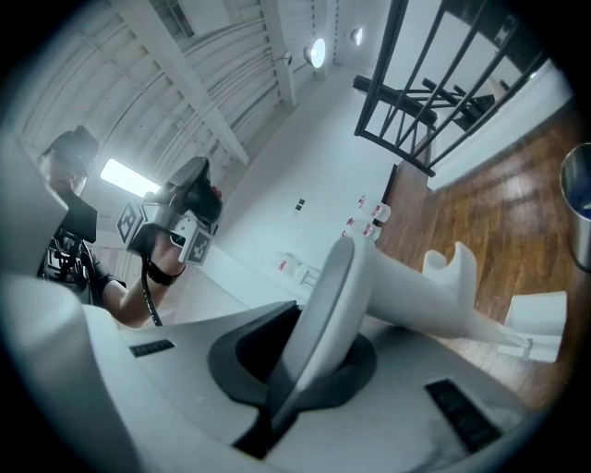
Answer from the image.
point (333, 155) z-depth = 245.7 cm
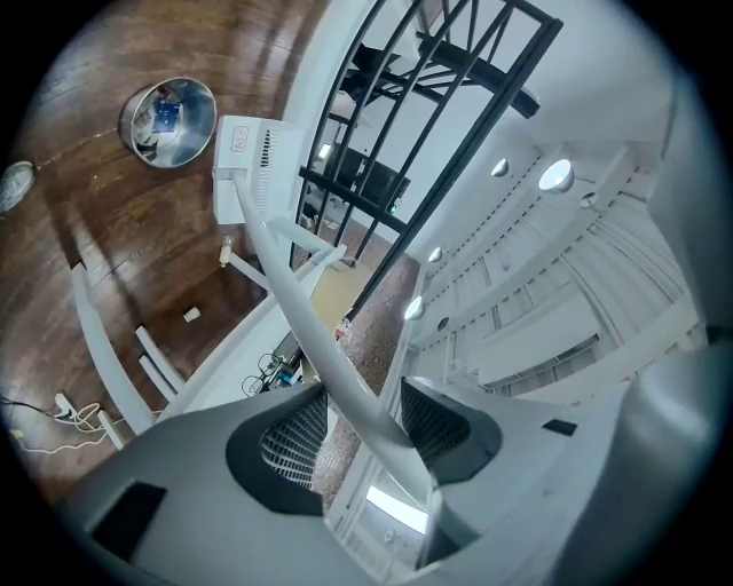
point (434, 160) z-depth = 401.0 cm
